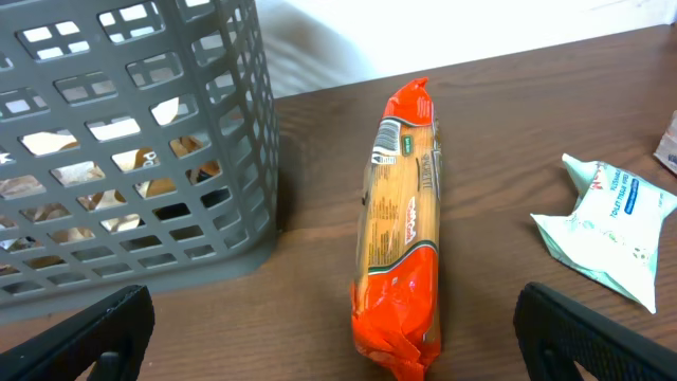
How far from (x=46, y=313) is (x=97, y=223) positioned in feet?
0.502

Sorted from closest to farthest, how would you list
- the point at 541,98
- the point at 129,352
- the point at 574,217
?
1. the point at 129,352
2. the point at 574,217
3. the point at 541,98

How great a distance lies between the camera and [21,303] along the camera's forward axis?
0.931 ft

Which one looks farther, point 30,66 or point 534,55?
point 534,55

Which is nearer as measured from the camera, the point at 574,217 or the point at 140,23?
the point at 574,217

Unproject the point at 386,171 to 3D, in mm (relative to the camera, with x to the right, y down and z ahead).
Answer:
(46, -15, 307)

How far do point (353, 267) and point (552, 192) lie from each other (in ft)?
0.647

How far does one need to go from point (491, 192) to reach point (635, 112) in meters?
0.217

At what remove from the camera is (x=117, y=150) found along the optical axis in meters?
0.190

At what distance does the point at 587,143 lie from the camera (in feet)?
1.178

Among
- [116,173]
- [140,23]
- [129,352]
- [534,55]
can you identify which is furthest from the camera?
[534,55]

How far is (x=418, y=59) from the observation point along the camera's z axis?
0.572m

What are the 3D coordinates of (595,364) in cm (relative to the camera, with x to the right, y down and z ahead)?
(5.2, 3.5, 6.8)

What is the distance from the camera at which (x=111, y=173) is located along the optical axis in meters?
0.199

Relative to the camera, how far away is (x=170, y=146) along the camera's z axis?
19.6 cm

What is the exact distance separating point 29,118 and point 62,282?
15.5 cm

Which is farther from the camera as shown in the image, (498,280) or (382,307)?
(498,280)

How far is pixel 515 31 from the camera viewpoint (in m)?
0.549

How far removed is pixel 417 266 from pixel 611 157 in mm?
274

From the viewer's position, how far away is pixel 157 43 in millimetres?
162

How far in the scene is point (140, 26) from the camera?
377 millimetres

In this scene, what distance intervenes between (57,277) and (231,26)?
0.230 m

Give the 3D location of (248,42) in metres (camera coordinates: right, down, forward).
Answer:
(-0.067, -0.113, 0.264)
